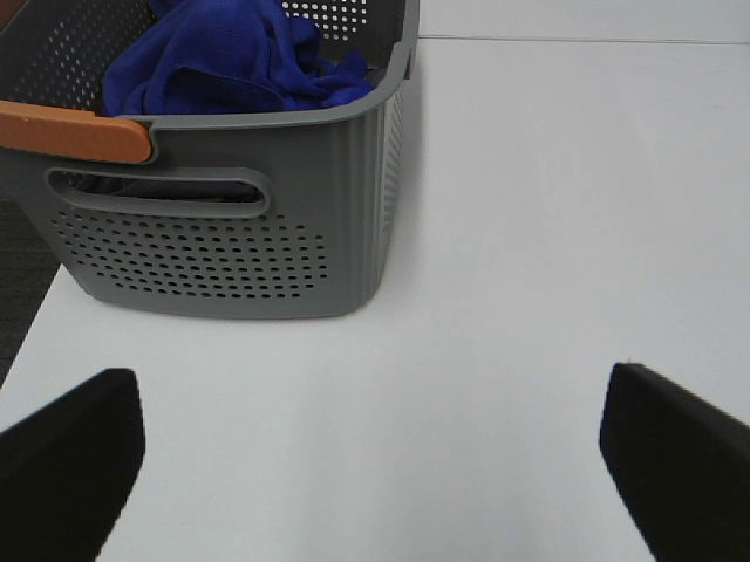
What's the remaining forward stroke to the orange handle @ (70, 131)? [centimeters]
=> 17.9
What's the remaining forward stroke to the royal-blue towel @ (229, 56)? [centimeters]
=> 41.3
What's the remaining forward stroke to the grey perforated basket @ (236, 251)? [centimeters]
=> 23.6
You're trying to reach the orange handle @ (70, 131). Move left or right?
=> left
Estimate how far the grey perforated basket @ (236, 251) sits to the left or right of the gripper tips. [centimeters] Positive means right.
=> -8.1
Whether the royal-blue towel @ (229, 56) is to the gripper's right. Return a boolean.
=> false
